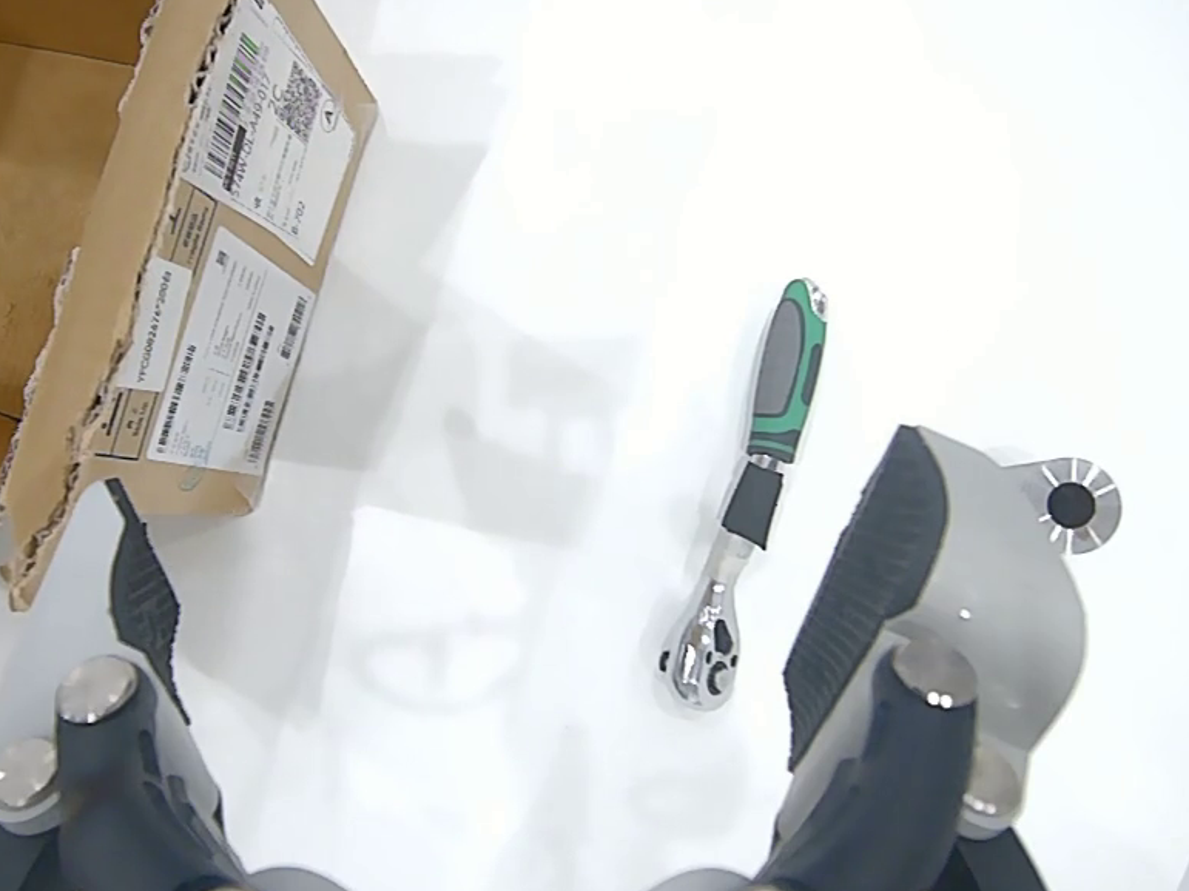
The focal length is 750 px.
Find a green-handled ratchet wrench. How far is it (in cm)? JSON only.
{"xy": [700, 662], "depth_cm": 33.7}
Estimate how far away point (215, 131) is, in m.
0.278
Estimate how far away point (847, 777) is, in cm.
7.1
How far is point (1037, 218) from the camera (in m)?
0.352
